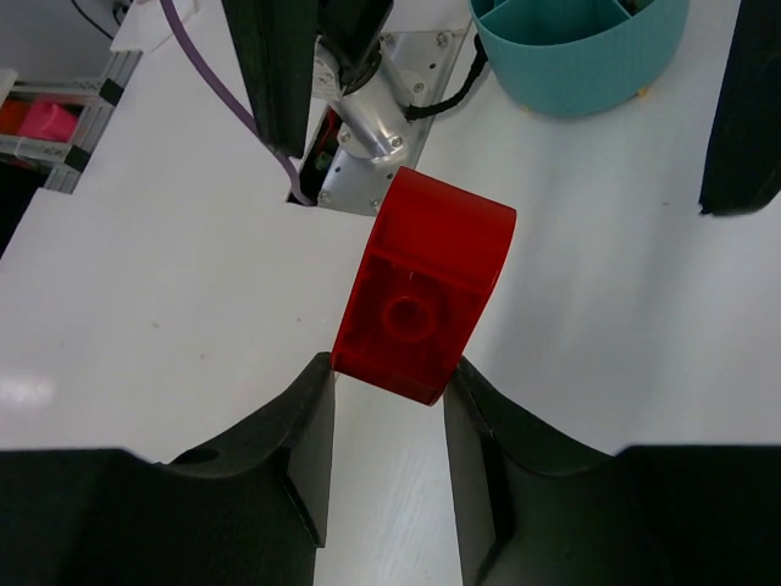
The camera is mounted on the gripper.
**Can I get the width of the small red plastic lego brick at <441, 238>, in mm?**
31 mm

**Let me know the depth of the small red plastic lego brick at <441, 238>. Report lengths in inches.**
4.5 in

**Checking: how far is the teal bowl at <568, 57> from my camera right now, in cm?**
31.4 cm

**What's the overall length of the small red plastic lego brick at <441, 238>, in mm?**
58 mm

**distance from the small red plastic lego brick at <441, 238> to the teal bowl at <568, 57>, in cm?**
26.7 cm

